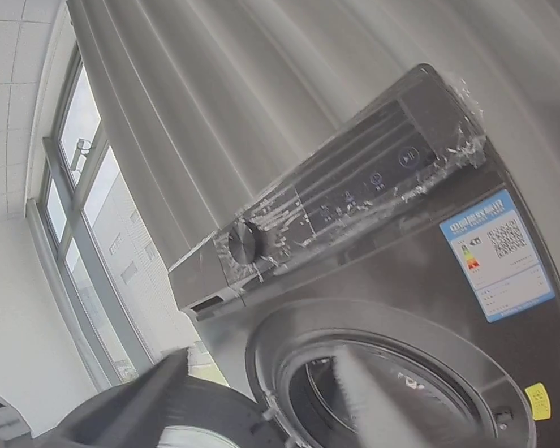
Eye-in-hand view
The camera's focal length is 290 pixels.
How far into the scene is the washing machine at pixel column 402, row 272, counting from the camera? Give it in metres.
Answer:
0.28 m.
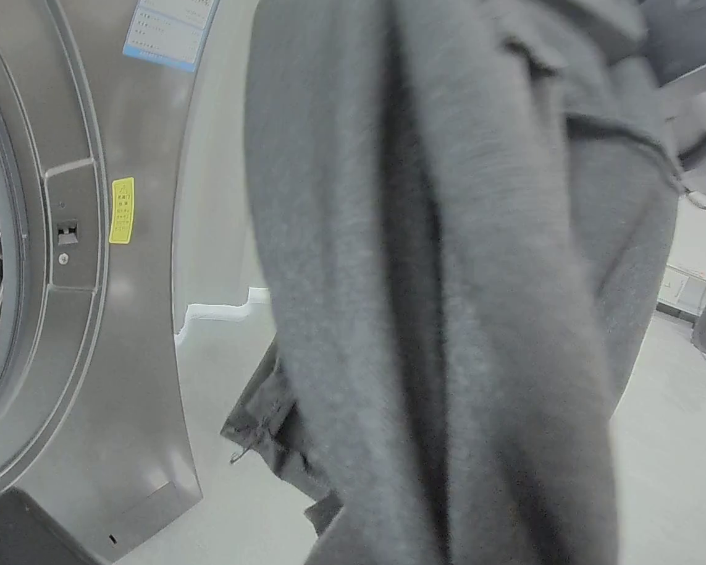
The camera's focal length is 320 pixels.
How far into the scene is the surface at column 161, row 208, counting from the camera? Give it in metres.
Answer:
0.28 m.
